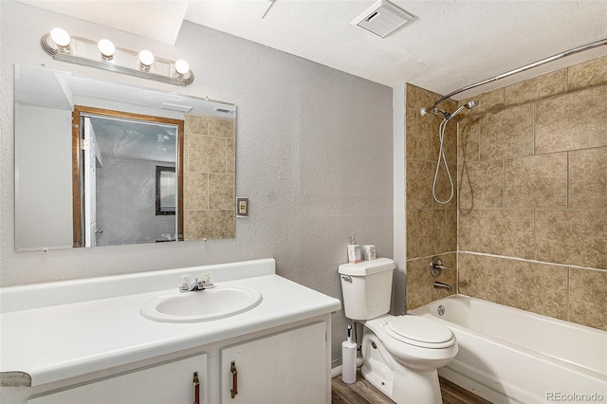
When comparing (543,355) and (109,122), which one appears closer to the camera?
(109,122)

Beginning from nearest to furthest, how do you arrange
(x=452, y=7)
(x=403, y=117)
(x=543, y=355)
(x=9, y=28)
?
(x=9, y=28) < (x=452, y=7) < (x=543, y=355) < (x=403, y=117)

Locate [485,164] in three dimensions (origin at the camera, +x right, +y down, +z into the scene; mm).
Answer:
(1594, -329, 2570)

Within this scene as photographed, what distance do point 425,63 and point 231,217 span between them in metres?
1.68

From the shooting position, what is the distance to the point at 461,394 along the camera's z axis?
6.38ft

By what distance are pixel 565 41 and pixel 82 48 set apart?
2.62 meters

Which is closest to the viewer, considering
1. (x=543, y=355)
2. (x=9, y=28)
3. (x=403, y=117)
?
(x=9, y=28)

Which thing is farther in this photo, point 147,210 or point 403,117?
point 403,117

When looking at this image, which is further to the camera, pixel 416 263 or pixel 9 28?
pixel 416 263

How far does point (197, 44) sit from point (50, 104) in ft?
2.43

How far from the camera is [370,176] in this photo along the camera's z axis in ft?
7.49

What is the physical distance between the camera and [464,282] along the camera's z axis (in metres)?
2.70

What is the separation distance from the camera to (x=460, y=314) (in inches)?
101

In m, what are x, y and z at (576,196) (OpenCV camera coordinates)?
(1.90, -0.04, 2.04)

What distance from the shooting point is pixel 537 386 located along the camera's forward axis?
5.48 ft

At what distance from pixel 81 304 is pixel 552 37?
282 centimetres

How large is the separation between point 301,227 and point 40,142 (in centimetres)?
136

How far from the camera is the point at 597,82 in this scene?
6.37ft

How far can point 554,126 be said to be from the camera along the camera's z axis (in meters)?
2.15

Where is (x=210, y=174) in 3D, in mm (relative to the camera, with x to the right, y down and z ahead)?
(-508, -152, 1594)

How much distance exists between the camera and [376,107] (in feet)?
7.59

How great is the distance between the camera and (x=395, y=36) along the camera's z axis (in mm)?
1699

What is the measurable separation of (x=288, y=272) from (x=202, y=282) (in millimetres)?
583
